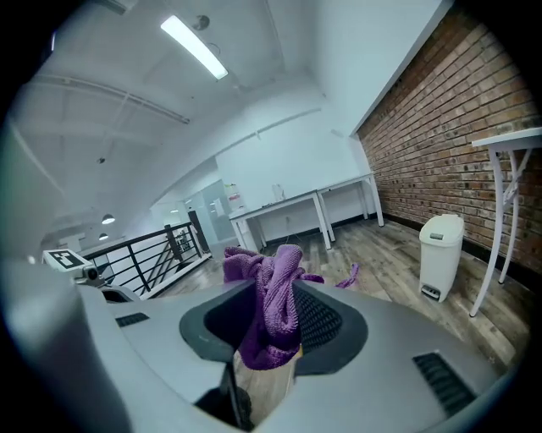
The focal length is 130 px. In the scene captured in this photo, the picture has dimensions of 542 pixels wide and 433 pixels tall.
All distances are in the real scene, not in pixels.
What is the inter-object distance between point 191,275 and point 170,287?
0.466 metres

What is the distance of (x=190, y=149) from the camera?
2.478 meters

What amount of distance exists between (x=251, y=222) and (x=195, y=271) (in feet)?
5.202

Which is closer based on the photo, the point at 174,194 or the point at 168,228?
the point at 168,228

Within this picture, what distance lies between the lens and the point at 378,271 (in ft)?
2.649

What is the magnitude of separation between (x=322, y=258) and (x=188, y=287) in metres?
1.985

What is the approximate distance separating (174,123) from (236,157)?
206.9cm

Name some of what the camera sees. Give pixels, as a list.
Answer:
- black railing (145, 249)

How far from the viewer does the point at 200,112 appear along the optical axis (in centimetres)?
219.1

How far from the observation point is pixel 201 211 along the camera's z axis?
3149 millimetres

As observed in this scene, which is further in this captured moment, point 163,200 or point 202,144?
point 163,200

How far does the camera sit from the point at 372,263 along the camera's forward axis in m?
0.923

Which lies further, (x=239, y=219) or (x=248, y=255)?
(x=239, y=219)

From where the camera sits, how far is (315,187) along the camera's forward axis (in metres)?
2.030

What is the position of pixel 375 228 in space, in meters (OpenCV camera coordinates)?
(1.379, 0.140, 1.493)

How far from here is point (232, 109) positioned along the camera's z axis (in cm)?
209.3

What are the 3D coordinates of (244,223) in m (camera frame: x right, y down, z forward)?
(-0.530, 0.089, 2.182)

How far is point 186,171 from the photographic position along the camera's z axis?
2.590m
